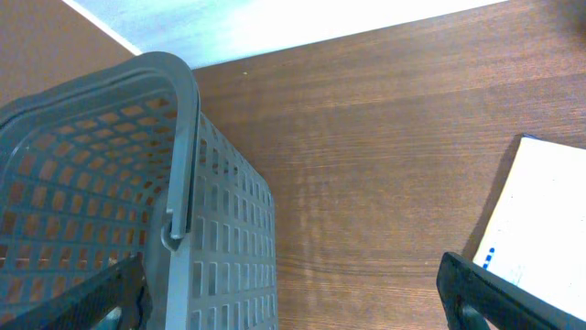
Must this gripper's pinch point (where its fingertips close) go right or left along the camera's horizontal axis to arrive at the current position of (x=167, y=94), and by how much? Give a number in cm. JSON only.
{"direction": "left", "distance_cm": 12.5}

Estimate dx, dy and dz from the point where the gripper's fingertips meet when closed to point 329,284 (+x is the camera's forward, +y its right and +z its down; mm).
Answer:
(331, 50, 137)

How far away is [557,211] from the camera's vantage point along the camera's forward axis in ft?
1.178

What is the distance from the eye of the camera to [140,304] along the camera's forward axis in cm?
9.3

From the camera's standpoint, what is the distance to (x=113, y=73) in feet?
0.915

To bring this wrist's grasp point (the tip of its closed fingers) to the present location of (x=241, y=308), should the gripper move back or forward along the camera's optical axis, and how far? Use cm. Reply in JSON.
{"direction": "forward", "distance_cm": 20.6}

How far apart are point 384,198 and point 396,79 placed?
0.666 feet

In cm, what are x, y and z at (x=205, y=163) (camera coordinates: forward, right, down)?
(26.7, -8.0, -0.2)

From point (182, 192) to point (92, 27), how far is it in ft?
1.812

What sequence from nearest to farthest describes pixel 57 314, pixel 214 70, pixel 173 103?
1. pixel 57 314
2. pixel 173 103
3. pixel 214 70

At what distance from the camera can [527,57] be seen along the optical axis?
0.431 meters

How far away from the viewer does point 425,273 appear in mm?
389

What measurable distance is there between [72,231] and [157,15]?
39.7cm

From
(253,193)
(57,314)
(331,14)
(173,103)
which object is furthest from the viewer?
(331,14)

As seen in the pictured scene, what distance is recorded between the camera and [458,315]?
84mm

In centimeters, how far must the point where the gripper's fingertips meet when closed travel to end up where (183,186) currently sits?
14.0

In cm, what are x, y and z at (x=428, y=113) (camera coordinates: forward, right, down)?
(45.6, 20.5, -8.1)

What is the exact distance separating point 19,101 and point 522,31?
67.2 cm

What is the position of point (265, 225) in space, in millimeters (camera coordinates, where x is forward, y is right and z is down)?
(426, -41, 85)

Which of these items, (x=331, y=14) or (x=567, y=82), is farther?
(x=331, y=14)

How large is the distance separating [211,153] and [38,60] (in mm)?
427

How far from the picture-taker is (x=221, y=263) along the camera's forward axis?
26.8 centimetres

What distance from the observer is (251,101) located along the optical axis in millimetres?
585

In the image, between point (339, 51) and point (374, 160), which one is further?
point (339, 51)

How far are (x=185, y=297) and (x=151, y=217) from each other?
0.403 m

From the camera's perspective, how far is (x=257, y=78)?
0.599 m

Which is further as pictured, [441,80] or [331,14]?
[331,14]
